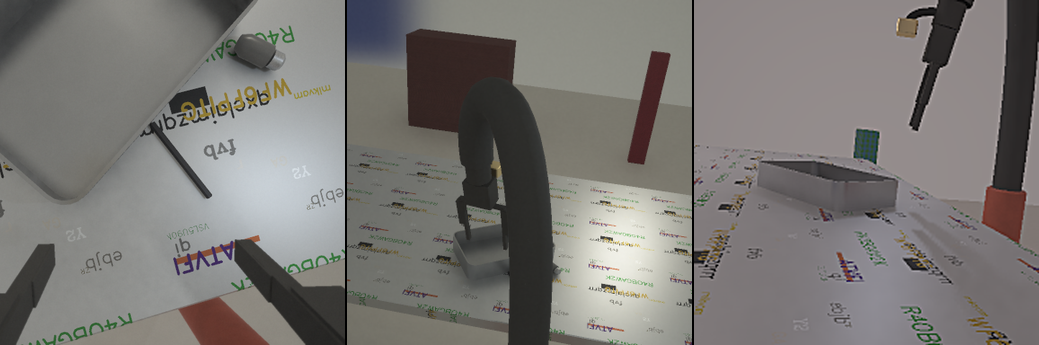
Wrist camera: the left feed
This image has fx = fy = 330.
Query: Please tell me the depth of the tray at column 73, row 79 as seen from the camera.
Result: 28.3 centimeters
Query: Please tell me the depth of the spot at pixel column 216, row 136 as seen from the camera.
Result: 31.3 centimeters
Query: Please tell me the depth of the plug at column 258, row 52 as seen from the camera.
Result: 30.3 centimeters
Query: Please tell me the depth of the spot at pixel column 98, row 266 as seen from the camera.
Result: 28.5 centimeters
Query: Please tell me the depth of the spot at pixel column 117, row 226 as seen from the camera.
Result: 29.0 centimeters
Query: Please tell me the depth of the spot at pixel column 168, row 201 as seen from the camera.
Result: 30.1 centimeters
